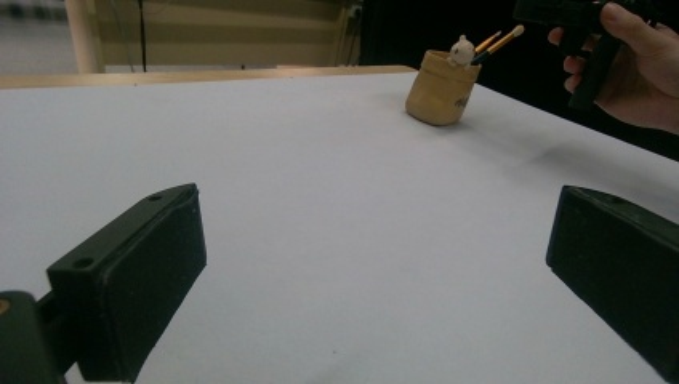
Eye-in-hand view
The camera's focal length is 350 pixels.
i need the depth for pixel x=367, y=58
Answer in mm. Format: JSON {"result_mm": 1653}
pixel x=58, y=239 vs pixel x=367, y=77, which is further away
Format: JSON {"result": "pixel x=367, y=77"}
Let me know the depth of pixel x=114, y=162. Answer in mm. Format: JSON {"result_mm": 247}
